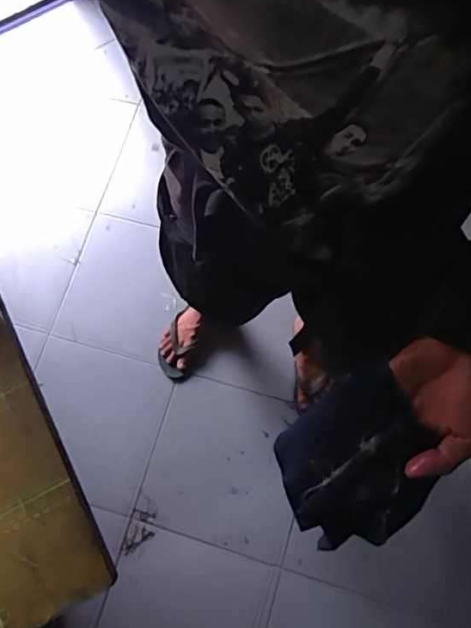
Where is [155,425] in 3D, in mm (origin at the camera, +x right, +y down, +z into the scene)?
(-213, 296, 1354)

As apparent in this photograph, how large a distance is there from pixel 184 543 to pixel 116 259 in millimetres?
788

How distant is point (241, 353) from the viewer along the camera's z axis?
143.5 cm

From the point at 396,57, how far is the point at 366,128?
0.180 feet

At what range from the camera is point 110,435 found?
1335 millimetres

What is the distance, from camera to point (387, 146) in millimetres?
339

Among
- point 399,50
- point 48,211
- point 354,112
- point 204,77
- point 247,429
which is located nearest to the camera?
point 399,50

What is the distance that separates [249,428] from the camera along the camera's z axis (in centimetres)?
143.6

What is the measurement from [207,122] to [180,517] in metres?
1.153

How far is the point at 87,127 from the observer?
1.709 m

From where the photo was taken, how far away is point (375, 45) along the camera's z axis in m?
0.266

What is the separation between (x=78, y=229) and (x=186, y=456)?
0.795 m

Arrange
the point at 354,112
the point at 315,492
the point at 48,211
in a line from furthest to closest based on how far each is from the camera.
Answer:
the point at 48,211
the point at 315,492
the point at 354,112

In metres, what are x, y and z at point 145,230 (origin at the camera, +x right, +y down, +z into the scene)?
(-0.262, -0.243, 1.497)

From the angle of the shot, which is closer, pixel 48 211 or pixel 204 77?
pixel 204 77

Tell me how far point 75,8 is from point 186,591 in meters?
1.787

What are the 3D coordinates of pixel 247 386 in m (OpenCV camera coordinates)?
(0.032, 0.200, 1.416)

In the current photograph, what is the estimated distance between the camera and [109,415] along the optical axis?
135.9 cm

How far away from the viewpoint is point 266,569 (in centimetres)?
126.2

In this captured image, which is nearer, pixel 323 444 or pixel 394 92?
pixel 394 92

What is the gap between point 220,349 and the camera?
1.433 metres

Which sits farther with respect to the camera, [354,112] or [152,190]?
[152,190]

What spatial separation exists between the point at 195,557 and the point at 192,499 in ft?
0.449
